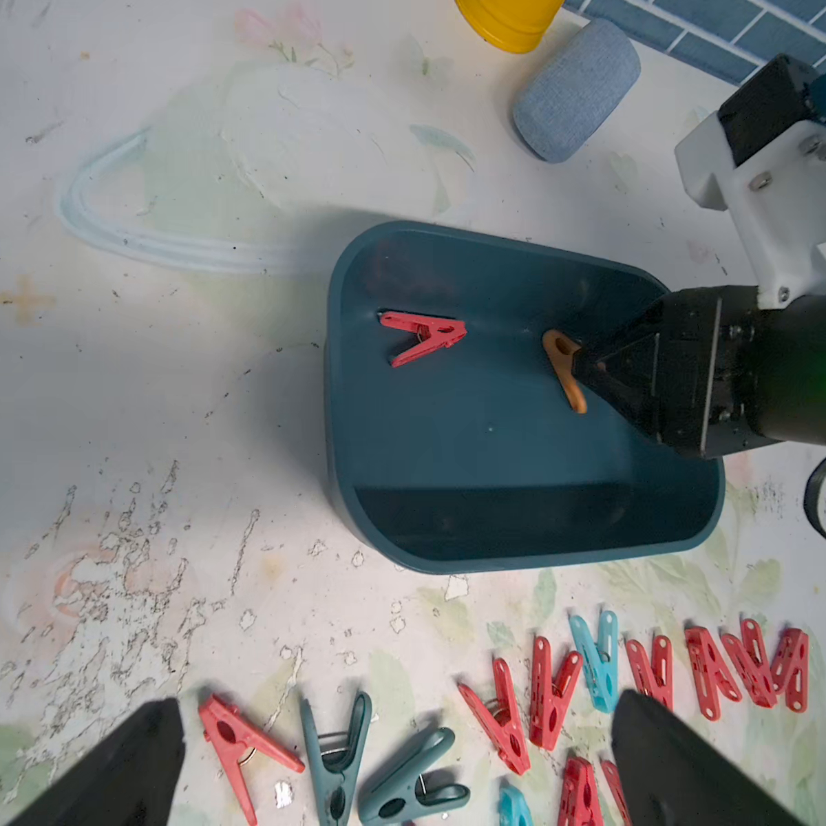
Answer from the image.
1. Was the camera aimed too far right to have the light blue clothespin at (601, 658) centred?
no
2. In an unmirrored copy of the camera image, which side of the light blue clothespin at (601, 658) would the red clothespin at (229, 732) appear on: right or left?
left
